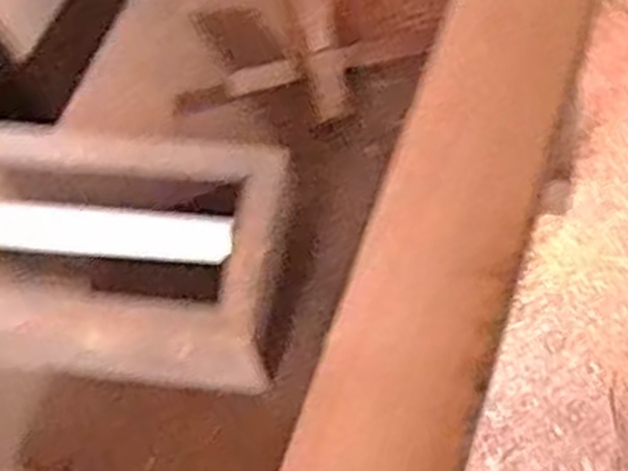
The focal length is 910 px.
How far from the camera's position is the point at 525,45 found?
712 mm

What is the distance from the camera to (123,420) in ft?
2.365

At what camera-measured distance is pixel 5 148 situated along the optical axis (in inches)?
27.49

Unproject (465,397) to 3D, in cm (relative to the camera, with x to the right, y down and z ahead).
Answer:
(10.7, 11.3, 64.2)

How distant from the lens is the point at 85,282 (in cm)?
66.1

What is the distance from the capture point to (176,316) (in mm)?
629

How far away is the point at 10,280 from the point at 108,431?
5.59 inches

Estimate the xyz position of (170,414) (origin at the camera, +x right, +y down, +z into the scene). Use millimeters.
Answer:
(-110, 138, 728)

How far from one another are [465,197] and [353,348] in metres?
0.139

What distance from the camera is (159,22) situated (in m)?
0.874

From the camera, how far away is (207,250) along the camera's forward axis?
0.658 meters

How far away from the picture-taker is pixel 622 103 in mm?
1593

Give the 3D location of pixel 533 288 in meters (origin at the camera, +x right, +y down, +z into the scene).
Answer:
(0.363, 0.087, 1.490)

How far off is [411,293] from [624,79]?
3.732 ft

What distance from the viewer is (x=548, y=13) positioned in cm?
73.3
